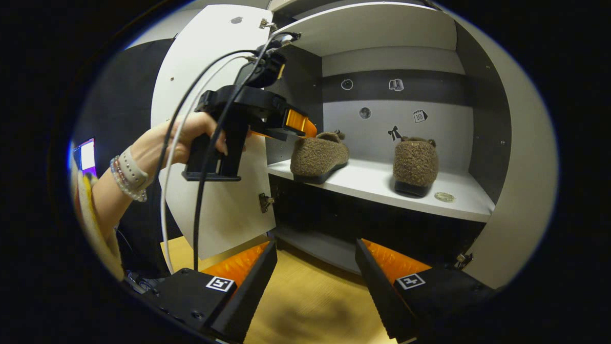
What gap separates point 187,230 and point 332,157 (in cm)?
34.5

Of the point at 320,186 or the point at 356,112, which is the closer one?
the point at 320,186

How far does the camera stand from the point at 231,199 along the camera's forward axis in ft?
1.080

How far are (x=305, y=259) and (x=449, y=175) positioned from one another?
48.8cm

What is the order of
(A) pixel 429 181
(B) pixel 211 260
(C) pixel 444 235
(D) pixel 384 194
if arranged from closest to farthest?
1. (A) pixel 429 181
2. (D) pixel 384 194
3. (C) pixel 444 235
4. (B) pixel 211 260

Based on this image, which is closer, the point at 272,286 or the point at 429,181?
the point at 429,181

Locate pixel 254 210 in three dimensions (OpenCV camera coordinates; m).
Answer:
(-0.128, 0.109, 0.378)

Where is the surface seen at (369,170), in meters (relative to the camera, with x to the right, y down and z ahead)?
(0.140, -0.003, 0.335)

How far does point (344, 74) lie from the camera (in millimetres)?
448

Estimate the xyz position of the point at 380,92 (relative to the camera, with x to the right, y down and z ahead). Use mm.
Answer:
(222, -275, 396)

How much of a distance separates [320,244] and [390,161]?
0.318 metres

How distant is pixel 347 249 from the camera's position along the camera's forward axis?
1.084ft

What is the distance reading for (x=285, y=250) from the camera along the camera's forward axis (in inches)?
19.31

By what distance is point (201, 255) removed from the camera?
273mm

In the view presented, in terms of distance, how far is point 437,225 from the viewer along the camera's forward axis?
1.113 feet

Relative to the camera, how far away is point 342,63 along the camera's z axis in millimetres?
438

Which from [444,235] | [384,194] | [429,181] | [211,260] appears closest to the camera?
[429,181]

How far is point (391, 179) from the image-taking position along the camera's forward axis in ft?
0.915

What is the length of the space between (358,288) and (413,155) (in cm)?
39.3

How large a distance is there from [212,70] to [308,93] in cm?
31.9

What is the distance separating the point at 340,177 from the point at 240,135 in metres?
0.204

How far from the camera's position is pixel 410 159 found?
7.53 inches
